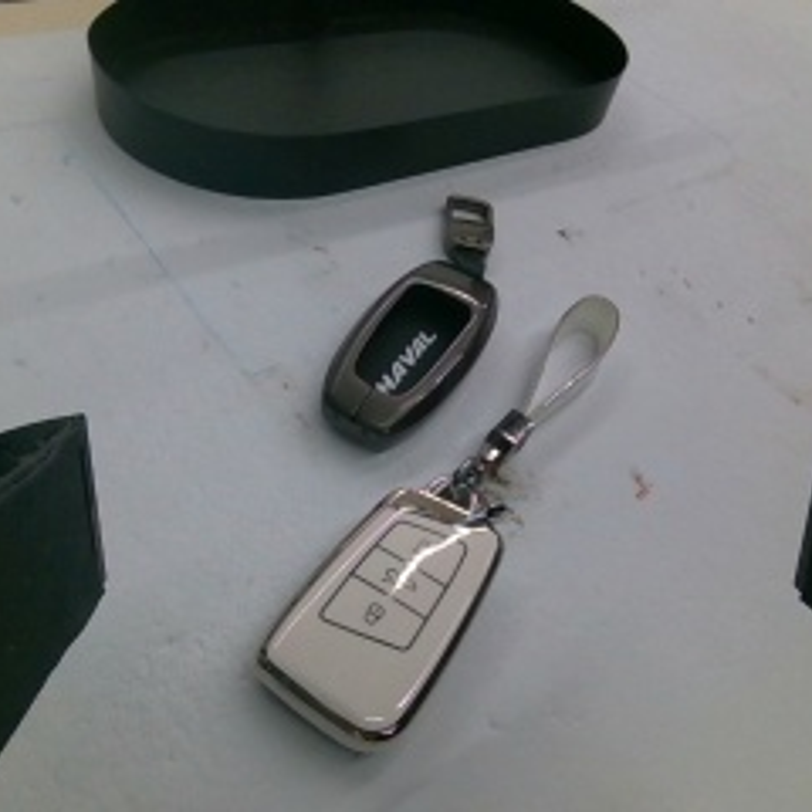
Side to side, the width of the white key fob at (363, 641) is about 4 cm.
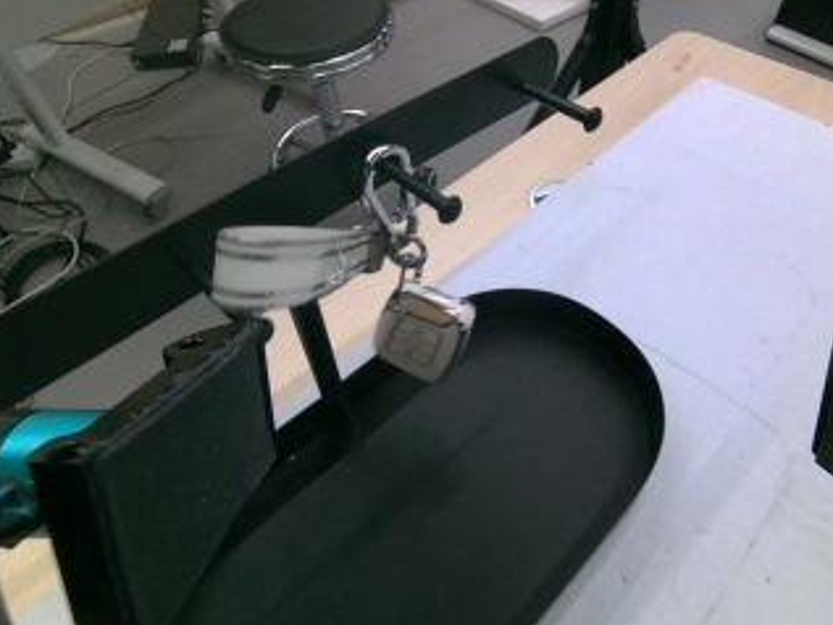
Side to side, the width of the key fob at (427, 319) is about 4 cm.
